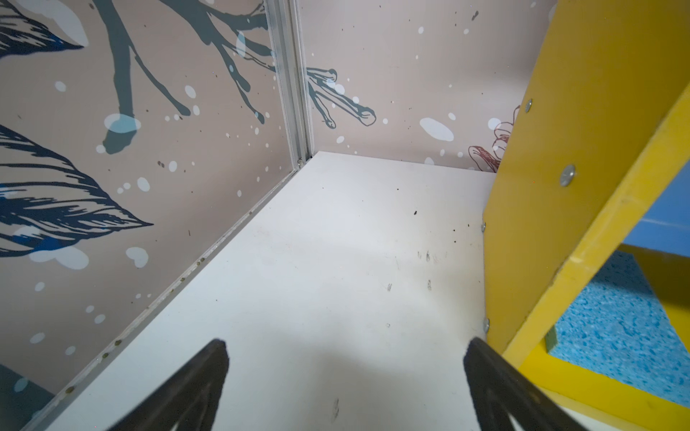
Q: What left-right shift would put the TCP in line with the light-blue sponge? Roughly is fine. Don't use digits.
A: nineteen centimetres to the right
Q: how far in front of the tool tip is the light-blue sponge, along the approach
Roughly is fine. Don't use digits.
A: five centimetres
